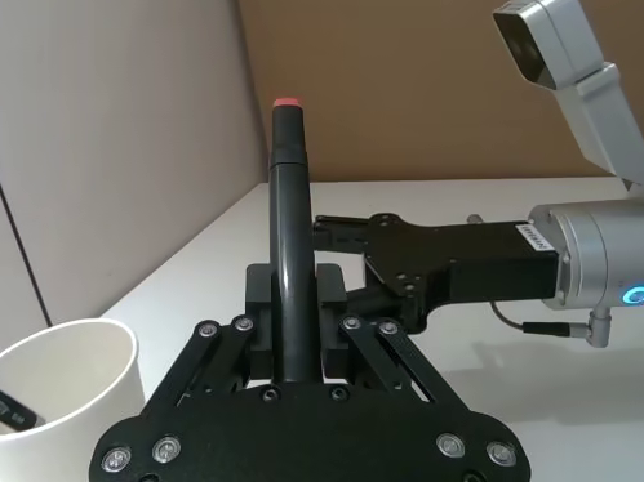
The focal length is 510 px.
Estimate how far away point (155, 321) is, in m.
0.493
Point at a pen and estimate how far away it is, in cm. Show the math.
Position in the image: (292, 197)
Edges: (269, 241), (312, 239)
Apparent size = √((312 − 269)² + (241 − 239)²) = 43 px
True size ≈ 1.5 cm
Distance from the camera = focal length × true size ÷ apparent size = 510 × 1.5 ÷ 43 = 17.8 cm
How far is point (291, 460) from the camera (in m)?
0.100
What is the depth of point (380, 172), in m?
0.780
